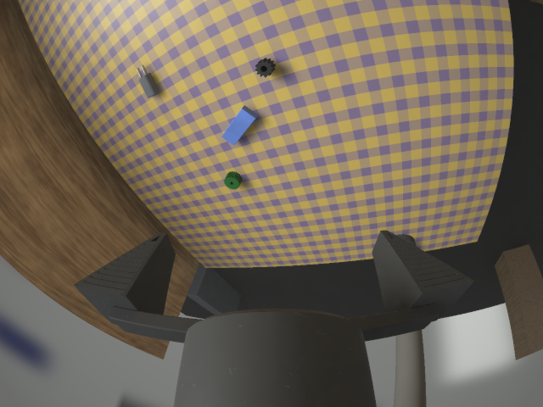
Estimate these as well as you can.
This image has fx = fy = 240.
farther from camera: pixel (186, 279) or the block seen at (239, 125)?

pixel (186, 279)

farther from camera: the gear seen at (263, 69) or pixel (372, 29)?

the gear seen at (263, 69)

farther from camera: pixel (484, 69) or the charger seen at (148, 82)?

the charger seen at (148, 82)

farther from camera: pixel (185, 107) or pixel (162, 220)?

pixel (162, 220)

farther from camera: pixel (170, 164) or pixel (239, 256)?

pixel (239, 256)

